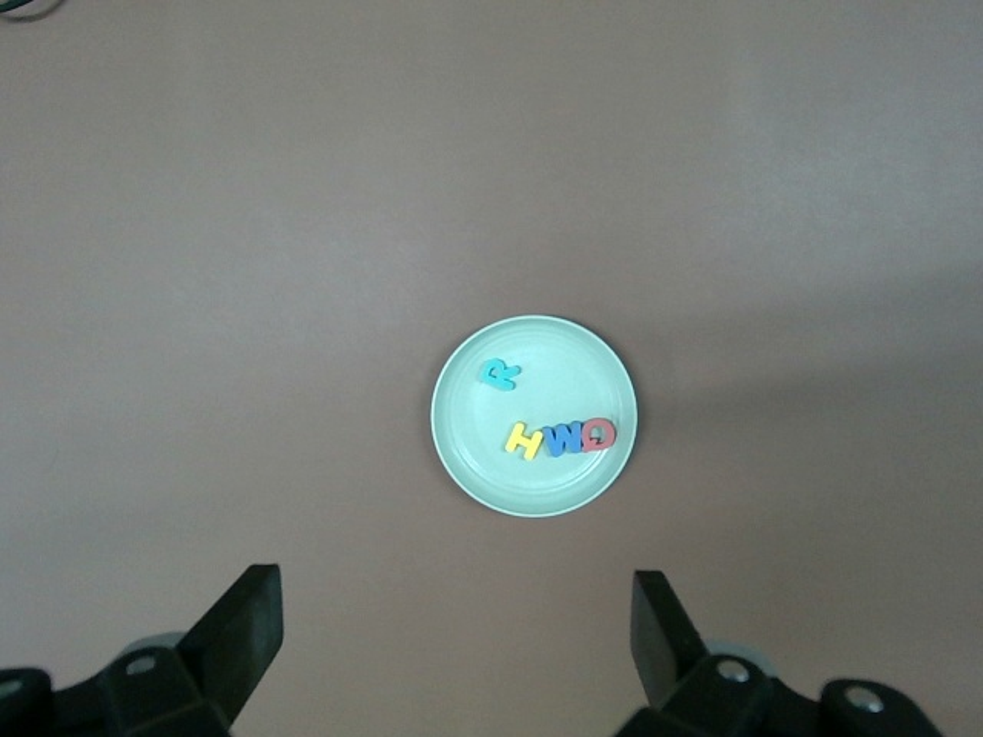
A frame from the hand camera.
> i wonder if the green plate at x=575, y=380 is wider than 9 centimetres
Yes
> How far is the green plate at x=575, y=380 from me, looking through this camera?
About 0.594 metres from the camera.
